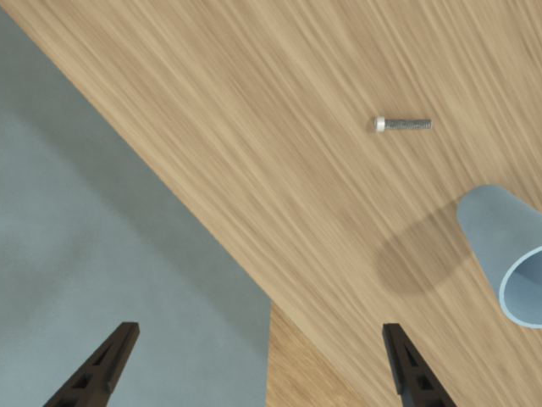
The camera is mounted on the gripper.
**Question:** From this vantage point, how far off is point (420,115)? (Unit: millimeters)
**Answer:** 348 millimeters

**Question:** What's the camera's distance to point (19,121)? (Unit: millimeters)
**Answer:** 754 millimeters

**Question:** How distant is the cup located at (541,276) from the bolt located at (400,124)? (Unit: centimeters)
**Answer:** 15.6 centimeters

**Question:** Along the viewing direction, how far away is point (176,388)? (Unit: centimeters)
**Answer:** 70.6 centimeters

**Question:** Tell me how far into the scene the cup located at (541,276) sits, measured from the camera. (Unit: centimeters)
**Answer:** 32.5 centimeters

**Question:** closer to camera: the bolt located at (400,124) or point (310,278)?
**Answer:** The bolt located at (400,124)

